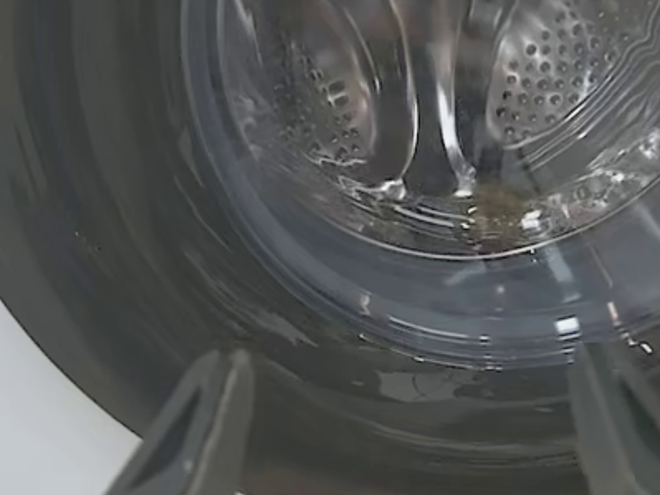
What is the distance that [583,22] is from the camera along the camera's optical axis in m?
0.37

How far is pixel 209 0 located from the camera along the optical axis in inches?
13.17

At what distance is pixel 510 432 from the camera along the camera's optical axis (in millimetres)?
406

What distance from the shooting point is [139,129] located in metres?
0.35

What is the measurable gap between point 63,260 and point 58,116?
0.209 ft

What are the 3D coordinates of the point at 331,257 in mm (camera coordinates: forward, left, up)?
(399, -1, -5)

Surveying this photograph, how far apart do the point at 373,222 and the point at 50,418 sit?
0.639 ft

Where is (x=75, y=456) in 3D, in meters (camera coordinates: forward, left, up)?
(0.444, 0.135, -0.112)

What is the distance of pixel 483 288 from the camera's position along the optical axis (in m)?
0.41

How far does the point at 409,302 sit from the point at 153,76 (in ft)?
0.54

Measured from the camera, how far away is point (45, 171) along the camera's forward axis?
33.9cm

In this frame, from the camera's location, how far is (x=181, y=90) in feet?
1.14

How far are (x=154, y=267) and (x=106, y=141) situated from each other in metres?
0.06

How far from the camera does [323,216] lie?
39.6 cm

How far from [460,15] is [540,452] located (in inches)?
8.75

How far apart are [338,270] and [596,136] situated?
147 mm

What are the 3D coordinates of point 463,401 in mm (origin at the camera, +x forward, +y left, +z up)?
(405, -68, -79)

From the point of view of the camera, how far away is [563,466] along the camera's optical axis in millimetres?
407
